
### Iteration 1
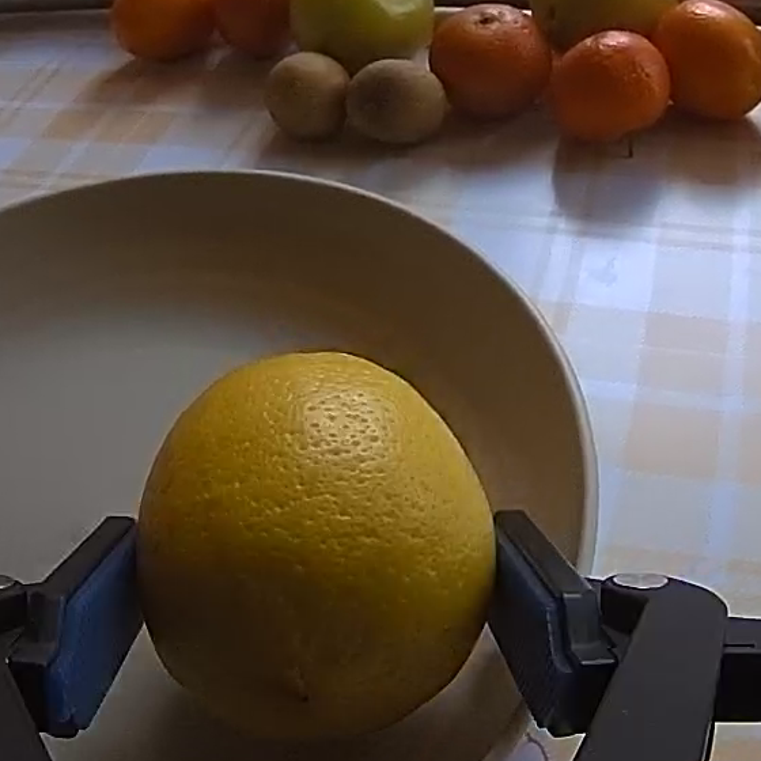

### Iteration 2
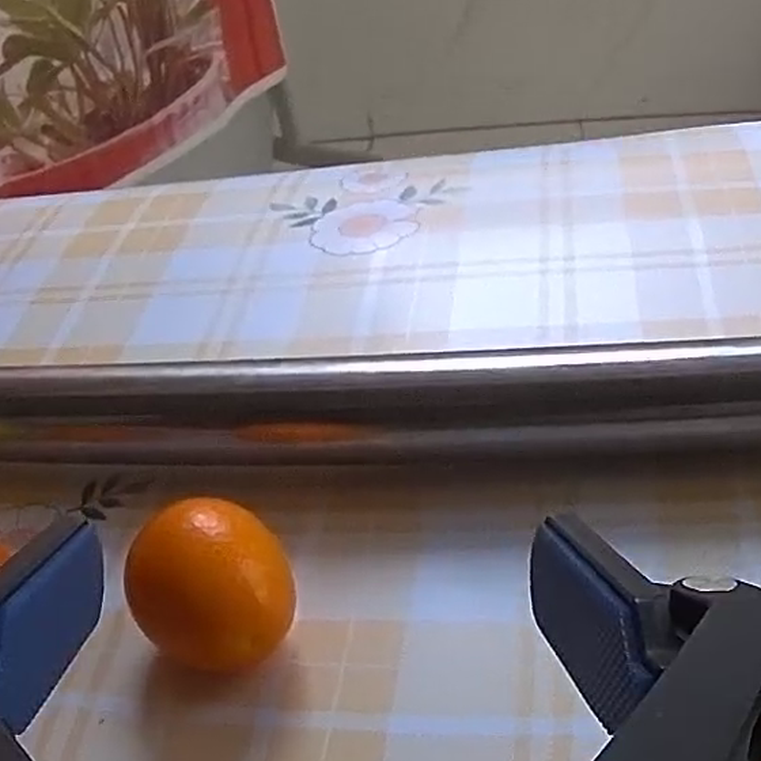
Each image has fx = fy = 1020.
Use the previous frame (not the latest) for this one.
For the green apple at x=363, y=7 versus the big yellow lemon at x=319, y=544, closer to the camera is the big yellow lemon.
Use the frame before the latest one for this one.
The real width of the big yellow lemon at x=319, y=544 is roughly 4.4 centimetres.
